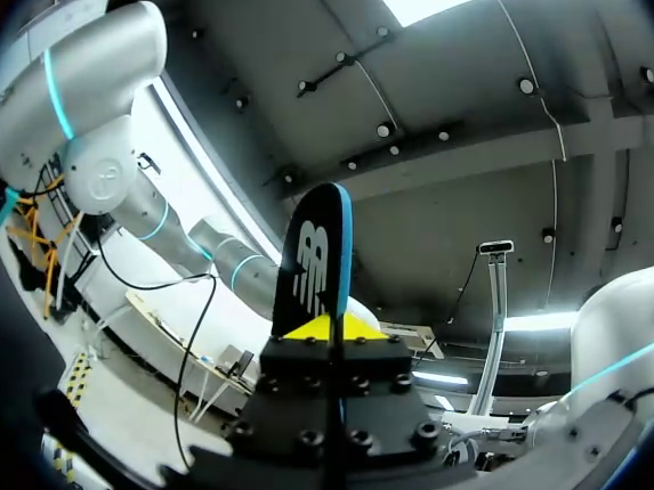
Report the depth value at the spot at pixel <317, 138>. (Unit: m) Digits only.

2.57

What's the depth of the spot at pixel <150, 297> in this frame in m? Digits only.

2.23

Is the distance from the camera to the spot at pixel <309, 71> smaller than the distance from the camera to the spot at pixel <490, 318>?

Yes.

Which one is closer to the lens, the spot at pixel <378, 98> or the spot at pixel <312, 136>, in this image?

spot at pixel <378, 98>

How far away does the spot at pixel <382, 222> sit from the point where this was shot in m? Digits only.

2.91

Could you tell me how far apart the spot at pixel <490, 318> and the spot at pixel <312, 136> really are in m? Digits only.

3.49

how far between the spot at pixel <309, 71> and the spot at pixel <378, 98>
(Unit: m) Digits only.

0.79

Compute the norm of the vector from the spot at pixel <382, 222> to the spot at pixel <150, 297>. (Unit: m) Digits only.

3.01

